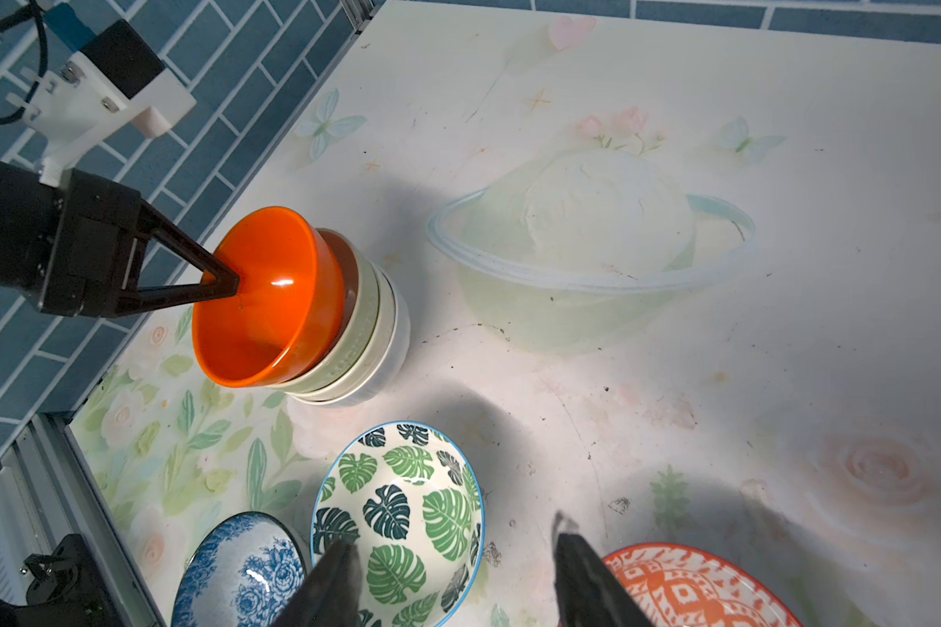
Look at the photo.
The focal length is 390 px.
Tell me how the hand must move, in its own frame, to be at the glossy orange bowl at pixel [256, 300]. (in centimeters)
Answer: Left by 14.7 centimetres, down by 2.9 centimetres and forward by 21.4 centimetres.
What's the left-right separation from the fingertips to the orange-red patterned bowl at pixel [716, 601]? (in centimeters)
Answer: Right by 14.6 centimetres.
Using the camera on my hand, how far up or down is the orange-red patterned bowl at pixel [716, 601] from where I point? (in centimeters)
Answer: Down by 13.1 centimetres.
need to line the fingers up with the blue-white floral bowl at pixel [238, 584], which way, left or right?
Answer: Left.
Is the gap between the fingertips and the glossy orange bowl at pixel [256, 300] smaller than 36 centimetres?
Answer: Yes.
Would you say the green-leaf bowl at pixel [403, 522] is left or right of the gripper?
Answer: Left.
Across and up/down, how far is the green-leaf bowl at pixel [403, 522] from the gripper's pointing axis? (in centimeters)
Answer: Left by 3.3 centimetres and down by 16.6 centimetres.
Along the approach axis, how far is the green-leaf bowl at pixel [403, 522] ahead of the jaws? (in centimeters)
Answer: 14.0 centimetres.
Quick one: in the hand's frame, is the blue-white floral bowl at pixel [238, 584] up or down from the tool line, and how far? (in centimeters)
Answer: Down by 22.1 centimetres.
